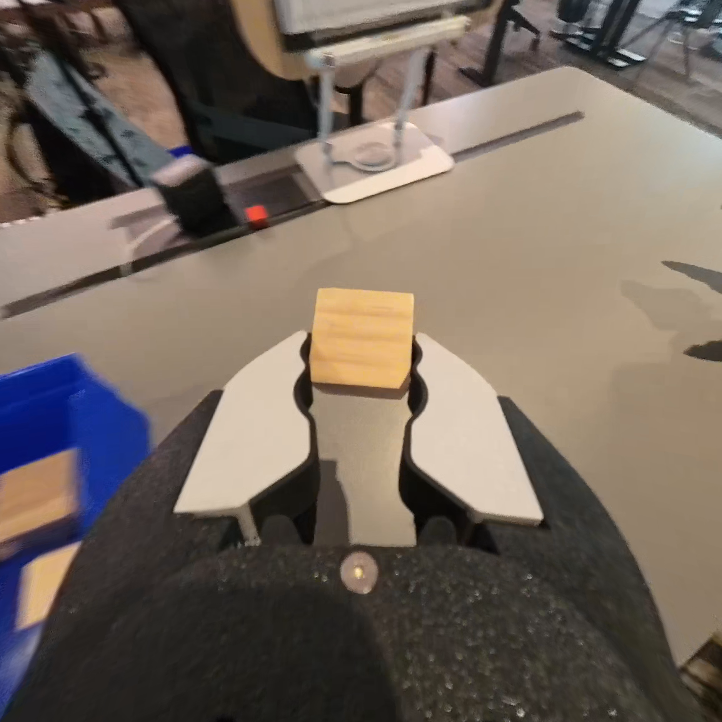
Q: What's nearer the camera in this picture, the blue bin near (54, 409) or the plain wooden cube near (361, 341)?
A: plain wooden cube
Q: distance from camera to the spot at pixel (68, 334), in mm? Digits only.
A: 361
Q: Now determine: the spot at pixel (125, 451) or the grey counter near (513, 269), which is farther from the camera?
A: grey counter near (513, 269)
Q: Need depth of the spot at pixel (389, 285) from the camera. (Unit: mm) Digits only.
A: 390
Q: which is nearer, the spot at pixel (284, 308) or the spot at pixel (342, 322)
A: spot at pixel (342, 322)
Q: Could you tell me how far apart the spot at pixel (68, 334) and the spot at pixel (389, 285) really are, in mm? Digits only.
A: 380
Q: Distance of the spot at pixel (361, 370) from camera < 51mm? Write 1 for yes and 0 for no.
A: 0
